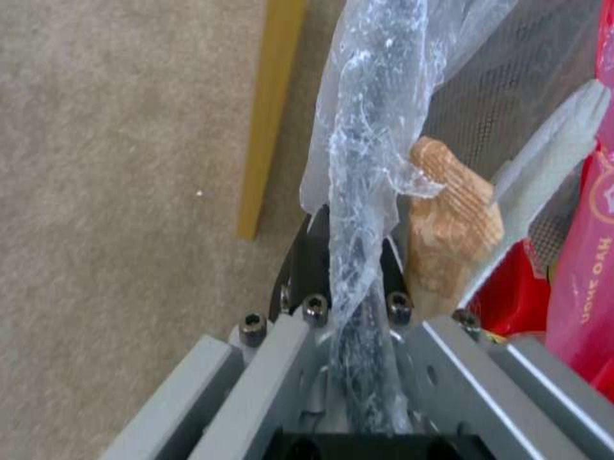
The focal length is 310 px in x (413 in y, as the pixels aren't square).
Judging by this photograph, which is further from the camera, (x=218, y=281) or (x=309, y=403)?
(x=218, y=281)

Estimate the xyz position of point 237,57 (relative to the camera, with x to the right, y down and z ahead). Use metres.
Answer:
(-0.109, -0.209, 0.493)

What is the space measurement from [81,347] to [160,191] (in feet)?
0.51

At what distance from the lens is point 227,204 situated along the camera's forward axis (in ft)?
1.36

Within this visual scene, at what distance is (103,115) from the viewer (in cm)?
40.1

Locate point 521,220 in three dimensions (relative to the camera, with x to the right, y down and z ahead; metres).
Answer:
(0.105, -0.004, 0.151)

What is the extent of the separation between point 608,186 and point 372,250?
0.16 m

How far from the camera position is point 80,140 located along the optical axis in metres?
0.38

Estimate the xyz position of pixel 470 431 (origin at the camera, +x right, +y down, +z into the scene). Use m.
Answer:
(0.037, 0.034, 0.070)

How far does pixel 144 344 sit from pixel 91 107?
0.805 feet

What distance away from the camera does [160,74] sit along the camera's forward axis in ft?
1.46

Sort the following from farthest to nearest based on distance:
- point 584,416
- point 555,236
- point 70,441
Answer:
point 70,441 > point 555,236 > point 584,416

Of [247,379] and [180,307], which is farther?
[180,307]

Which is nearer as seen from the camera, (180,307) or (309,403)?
(309,403)

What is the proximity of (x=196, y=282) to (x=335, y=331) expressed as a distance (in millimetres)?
313

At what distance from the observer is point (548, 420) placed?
0.199 ft

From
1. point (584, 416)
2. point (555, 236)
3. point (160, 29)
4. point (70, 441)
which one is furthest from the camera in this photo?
point (160, 29)

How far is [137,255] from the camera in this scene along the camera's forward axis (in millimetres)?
363

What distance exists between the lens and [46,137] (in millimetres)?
373

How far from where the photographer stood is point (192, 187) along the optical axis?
0.41 metres

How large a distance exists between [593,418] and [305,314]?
0.226 feet

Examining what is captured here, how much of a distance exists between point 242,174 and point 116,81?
0.20 metres

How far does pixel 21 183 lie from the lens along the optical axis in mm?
350
